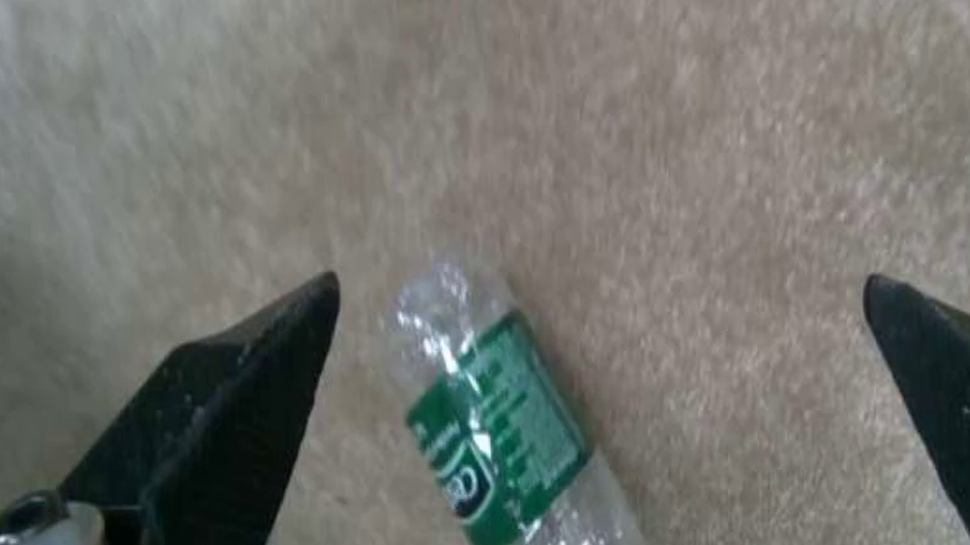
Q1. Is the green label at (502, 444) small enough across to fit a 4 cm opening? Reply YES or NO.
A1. NO

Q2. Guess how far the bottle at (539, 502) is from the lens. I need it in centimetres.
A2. 29.2

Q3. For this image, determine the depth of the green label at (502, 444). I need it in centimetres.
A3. 29.2

